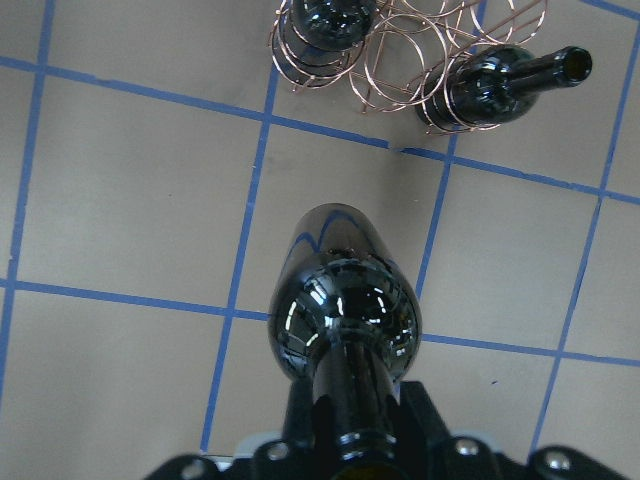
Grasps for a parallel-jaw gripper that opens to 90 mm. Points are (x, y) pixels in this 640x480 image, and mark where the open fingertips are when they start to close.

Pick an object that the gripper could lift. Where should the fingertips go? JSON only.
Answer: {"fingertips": [[533, 43], [547, 107]]}

